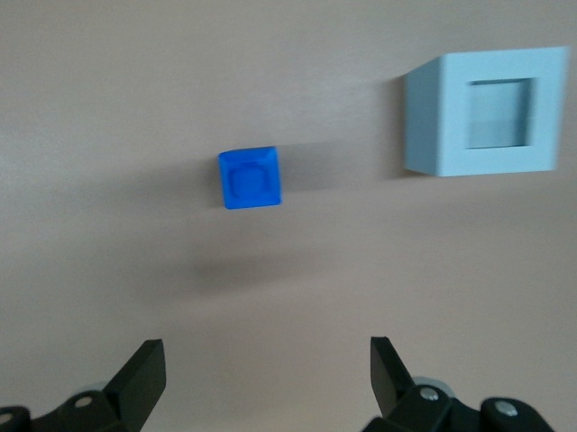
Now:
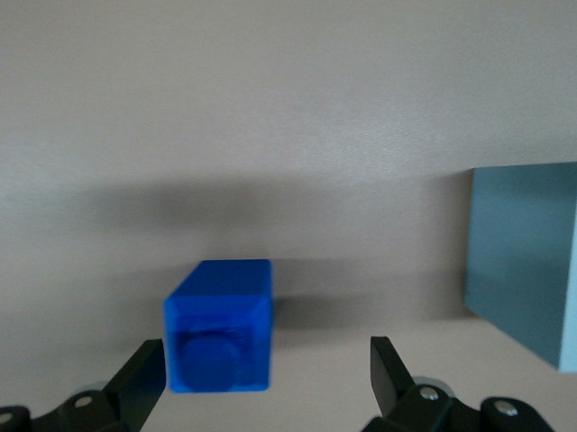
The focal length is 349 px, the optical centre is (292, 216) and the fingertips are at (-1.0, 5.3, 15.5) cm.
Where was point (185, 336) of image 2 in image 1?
[232, 171]
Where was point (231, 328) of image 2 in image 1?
[258, 164]
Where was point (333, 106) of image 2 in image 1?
[309, 38]
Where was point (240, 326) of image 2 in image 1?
[263, 164]
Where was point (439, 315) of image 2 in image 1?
[389, 176]
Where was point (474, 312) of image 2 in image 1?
[409, 167]
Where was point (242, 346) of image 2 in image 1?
[266, 173]
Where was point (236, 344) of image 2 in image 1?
[262, 169]
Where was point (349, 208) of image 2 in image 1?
[324, 107]
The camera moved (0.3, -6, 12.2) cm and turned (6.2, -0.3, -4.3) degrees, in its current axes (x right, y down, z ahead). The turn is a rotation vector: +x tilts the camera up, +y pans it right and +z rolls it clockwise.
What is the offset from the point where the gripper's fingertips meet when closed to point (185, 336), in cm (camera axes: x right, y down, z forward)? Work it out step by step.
In image 1: (232, 171)
Lens distortion: small
Without the rotation = (232, 171) rotated by (-6.2, 0.3, 4.3) degrees = (236, 205)
Disparity in y = 205 - 336 = -131 px
Pixels from centre = 205 - 216 = -11 px
Depth = (focal length * move down - pixels from centre * move ahead) / disparity = (349 * (-6) - (-11) * 12.2) / (-131) = (-2094 - (-134.2)) / (-131) = -1959.8 / (-131) = 15.0 cm
Right of the camera = (x - centre x) * depth / focal length = (185 - 292) * 15.0 / 349 = -4.6 cm
Down from the camera = (y - centre y) * depth / focal length = (336 - 216) * 15.0 / 349 = 5.2 cm
Offset = (right, down, depth) - fingertips = (-4.6, 5.2, 15.0) - (-1.0, 5.3, 15.5) = (-3.6, -0.1, -0.5) cm
Would closing now pinch that exact spot? maybe
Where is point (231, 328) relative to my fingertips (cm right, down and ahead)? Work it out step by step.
In image 1: (258, 164)
Lens distortion: small
Without the rotation = (258, 164) rotated by (-6.2, 0.3, 4.3) degrees = (263, 200)
Disparity in y = 200 - 328 = -128 px
Pixels from centre = 200 - 216 = -16 px
Depth = (focal length * move down - pixels from centre * move ahead) / disparity = (349 * (-6) - (-16) * 12.2) / (-128) = (-2094 - (-195.2)) / (-128) = -1898.8 / (-128) = 14.8 cm
Right of the camera = (x - centre x) * depth / focal length = (231 - 292) * 14.8 / 349 = -2.6 cm
Down from the camera = (y - centre y) * depth / focal length = (328 - 216) * 14.8 / 349 = 4.7 cm
Offset = (right, down, depth) - fingertips = (-2.6, 4.7, 14.8) - (-1.0, 5.3, 15.5) = (-1.6, -0.6, -0.7) cm
Would closing now pinch that exact spot? yes
